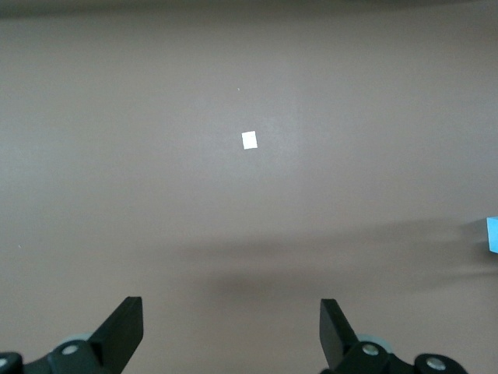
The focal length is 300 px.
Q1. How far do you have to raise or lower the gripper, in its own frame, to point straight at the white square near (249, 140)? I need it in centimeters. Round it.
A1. up: 12

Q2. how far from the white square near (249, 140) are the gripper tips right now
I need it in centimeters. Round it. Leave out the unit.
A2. 41

